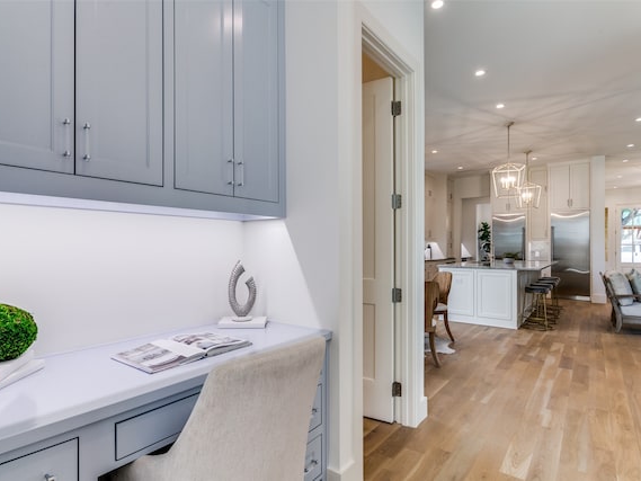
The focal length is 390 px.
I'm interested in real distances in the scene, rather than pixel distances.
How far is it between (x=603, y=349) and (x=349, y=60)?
473 centimetres

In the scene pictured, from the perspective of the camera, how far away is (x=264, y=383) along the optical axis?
3.37ft

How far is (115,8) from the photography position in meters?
1.27

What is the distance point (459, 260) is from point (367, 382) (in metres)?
8.66

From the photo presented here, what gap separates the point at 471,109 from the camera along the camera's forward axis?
5326 mm

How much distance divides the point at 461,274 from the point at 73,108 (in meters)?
5.56

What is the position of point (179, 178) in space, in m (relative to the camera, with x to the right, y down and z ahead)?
(-0.54, -0.24, 1.47)

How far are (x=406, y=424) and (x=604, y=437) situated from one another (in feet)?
4.08

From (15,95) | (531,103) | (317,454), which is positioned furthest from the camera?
(531,103)

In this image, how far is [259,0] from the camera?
1820 millimetres

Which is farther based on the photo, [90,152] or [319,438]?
[319,438]

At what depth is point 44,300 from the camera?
1390 millimetres

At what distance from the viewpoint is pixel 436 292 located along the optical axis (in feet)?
12.2

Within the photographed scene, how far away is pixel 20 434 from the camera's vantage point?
2.78 ft

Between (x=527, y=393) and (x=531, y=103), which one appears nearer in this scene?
(x=527, y=393)

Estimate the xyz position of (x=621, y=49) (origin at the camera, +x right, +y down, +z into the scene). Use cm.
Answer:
(283, -180, 367)

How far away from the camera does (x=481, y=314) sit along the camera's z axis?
5.75m

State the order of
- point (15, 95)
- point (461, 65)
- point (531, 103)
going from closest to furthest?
point (15, 95) < point (461, 65) < point (531, 103)

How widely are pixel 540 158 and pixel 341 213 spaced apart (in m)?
7.95

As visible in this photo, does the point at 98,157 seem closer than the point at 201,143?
Yes

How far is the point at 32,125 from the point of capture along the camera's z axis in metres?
1.08

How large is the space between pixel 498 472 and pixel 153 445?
1.86 m

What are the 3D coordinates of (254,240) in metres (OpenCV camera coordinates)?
(-0.36, 0.00, 2.09)
